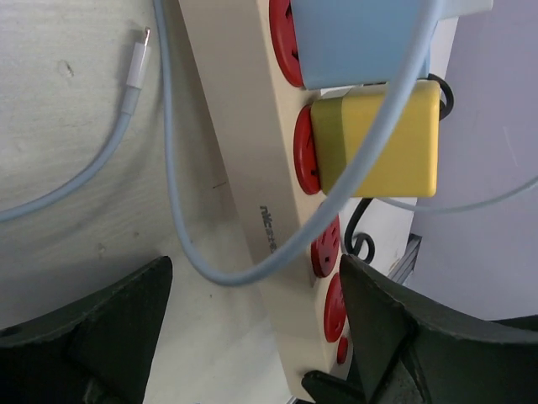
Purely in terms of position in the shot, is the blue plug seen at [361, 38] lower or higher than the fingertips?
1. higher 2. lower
1. higher
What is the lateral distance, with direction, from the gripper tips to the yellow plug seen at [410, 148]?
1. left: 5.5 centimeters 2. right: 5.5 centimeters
2. right: 5.5 centimeters
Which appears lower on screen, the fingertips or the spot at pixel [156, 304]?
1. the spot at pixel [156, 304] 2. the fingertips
1. the spot at pixel [156, 304]
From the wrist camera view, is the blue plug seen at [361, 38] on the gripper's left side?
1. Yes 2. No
2. No
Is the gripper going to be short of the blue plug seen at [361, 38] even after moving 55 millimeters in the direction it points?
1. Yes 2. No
2. No
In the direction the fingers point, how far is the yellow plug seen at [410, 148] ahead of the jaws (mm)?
9 millimeters
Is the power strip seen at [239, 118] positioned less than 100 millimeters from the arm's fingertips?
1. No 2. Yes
2. Yes
